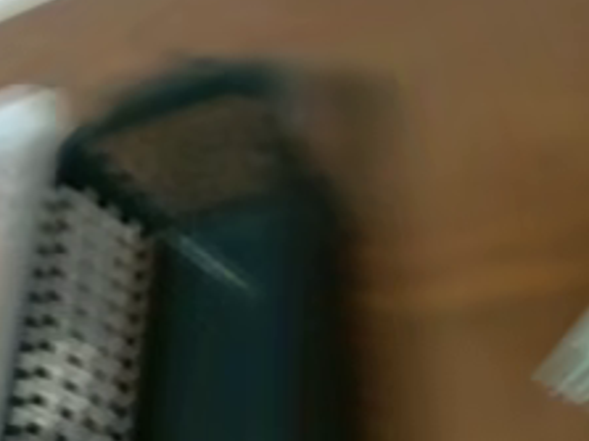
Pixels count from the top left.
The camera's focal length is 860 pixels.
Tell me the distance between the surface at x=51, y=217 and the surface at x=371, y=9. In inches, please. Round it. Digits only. 8
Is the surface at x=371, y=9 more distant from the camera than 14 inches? yes
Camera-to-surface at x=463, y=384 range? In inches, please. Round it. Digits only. 14
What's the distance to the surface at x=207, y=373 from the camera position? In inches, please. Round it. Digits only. 16
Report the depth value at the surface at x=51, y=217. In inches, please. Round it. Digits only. 16
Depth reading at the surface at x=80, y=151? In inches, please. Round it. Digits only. 16
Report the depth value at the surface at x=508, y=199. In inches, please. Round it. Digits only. 15
